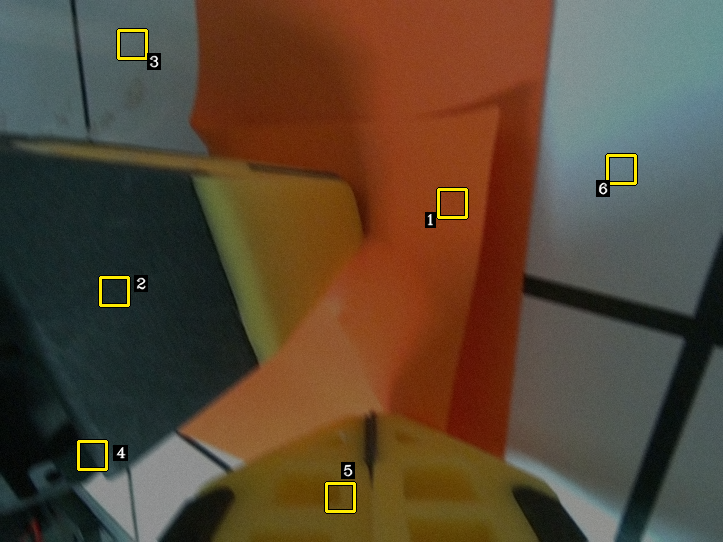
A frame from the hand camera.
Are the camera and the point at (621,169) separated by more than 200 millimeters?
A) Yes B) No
B
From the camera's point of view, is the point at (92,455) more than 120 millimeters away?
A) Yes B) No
B
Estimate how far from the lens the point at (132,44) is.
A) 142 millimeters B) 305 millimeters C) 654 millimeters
A
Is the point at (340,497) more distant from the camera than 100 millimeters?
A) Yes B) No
B
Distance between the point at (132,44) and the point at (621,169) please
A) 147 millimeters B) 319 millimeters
A
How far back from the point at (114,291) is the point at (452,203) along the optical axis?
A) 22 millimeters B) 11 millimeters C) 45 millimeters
A
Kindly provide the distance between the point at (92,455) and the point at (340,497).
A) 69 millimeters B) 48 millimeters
B
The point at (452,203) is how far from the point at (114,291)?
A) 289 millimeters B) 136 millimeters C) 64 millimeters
C
